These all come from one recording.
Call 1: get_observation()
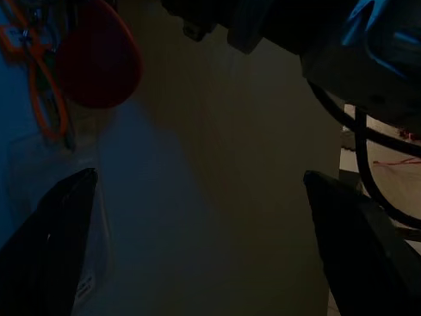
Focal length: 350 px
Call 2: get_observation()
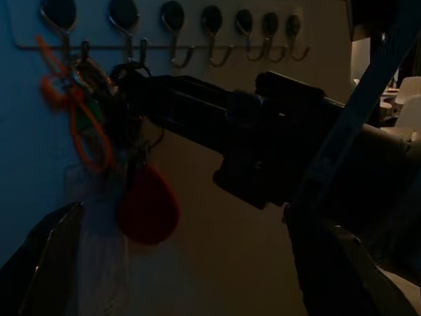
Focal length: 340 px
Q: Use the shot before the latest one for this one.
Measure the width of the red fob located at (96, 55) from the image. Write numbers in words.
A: Four centimetres
